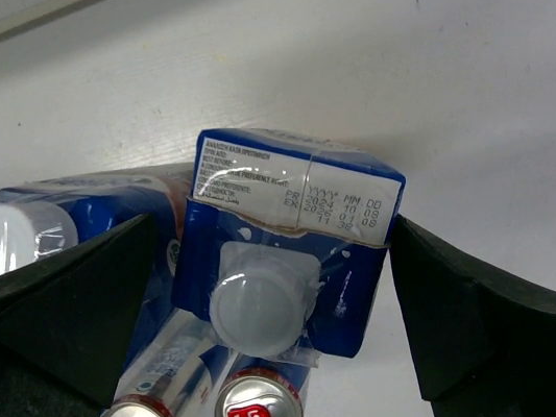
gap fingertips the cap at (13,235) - 0.08 meters
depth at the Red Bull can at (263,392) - 0.23 meters
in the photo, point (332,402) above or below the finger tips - below
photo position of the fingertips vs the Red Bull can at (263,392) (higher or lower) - higher
